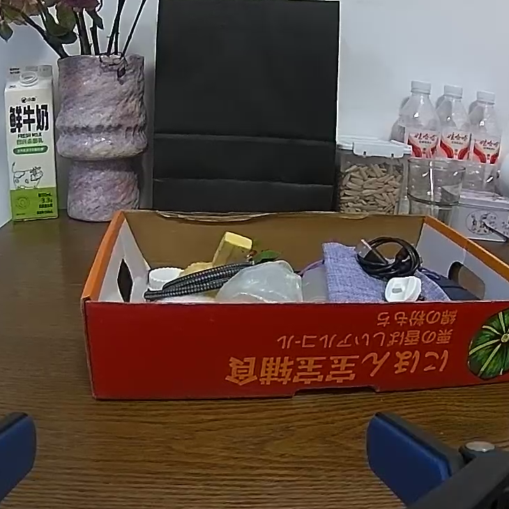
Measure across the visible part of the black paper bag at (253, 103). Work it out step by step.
Physical size ≈ 25.5 cm
Opposite edges: (150, 103), (337, 103)
Size in pixels = 337 - 150 = 187 px
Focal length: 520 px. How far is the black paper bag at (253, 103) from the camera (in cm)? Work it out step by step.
Distance = focal length · physical size / size in pixels = 520 · 25.5 / 187 = 70.9 cm
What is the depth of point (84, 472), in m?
0.270
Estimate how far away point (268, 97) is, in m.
0.670
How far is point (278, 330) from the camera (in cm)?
31.0
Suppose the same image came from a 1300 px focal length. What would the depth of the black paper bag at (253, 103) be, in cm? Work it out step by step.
Distance = focal length · physical size / size in pixels = 1300 · 25.5 / 187 = 177.3 cm
